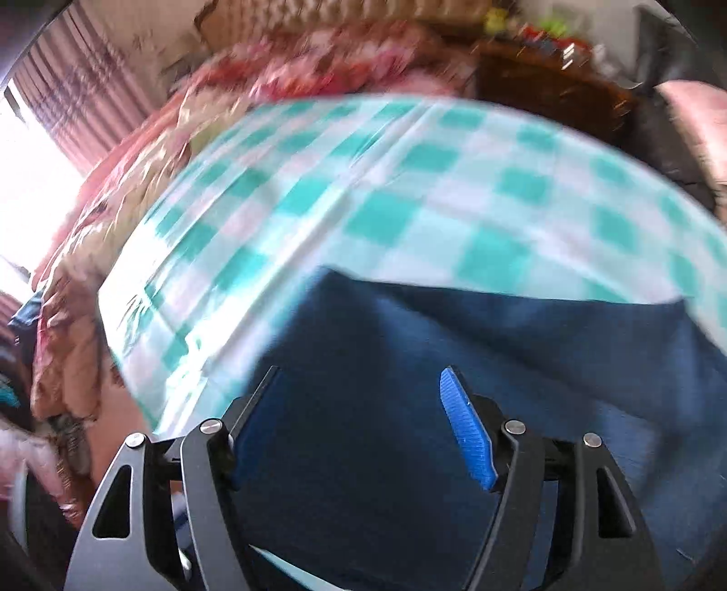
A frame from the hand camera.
range to the spot at 228,357 = 23.6 cm.
estimated depth of the spot at 582,424 = 13.2 cm.
distance from camera to the spot at 409,92 = 62.9 cm.
depth to the spot at 189,285 = 29.4 cm.
lens-to-spot at 453,517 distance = 13.4 cm.
deeper object, the spot at 355,373 vs the spot at 515,212 = The spot at 515,212.
the spot at 453,517 to the spot at 409,92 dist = 88.5 cm.
